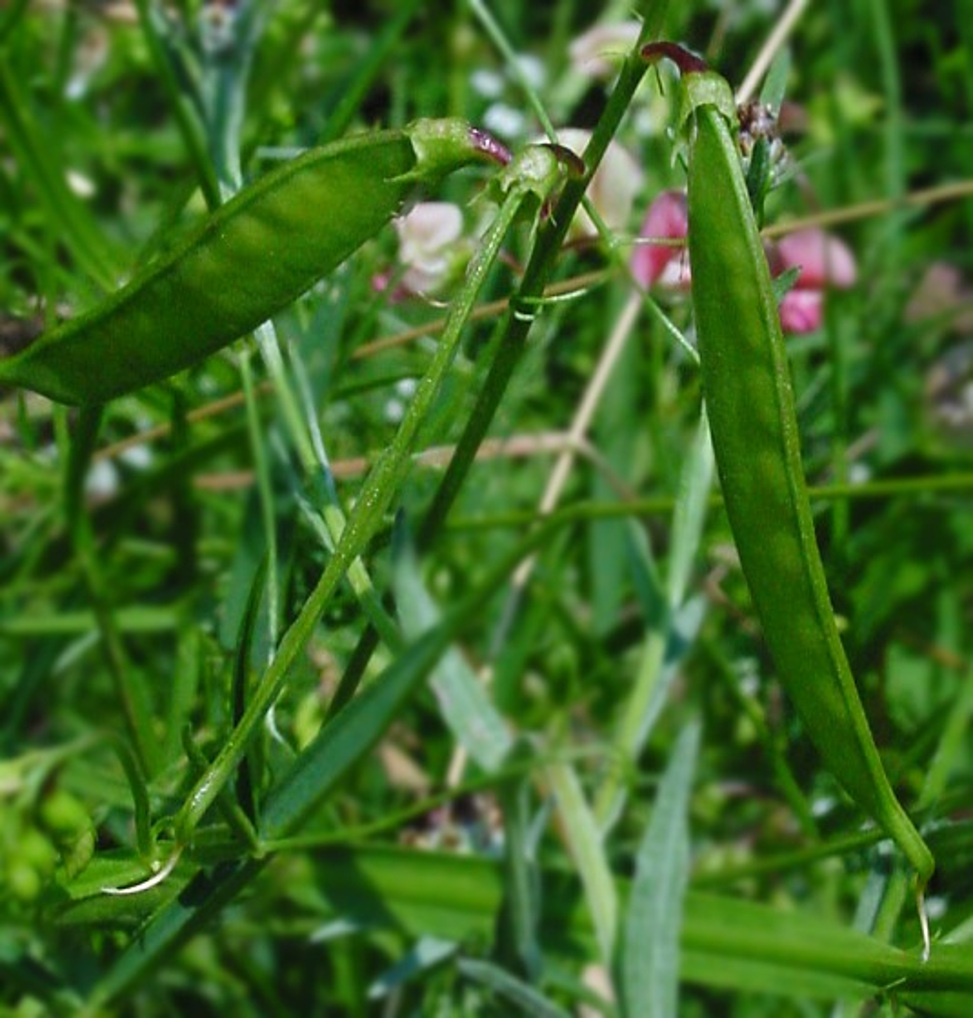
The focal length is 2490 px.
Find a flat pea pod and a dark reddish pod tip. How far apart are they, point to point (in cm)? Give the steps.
Flat pea pod: pixel (770, 459), depth ≈ 18.1 cm
Dark reddish pod tip: pixel (675, 57), depth ≈ 18.7 cm
Difference in the image plane ≈ 3.1 cm
Depth difference = 18.7 − 18.1 = 0.6 cm
Total distance = √(difference in the image plane² + depth difference²) = √(3.1² + 0.6²) = 3.2 cm
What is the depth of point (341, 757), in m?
0.203
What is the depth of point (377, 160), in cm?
18.5
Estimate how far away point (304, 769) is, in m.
0.207
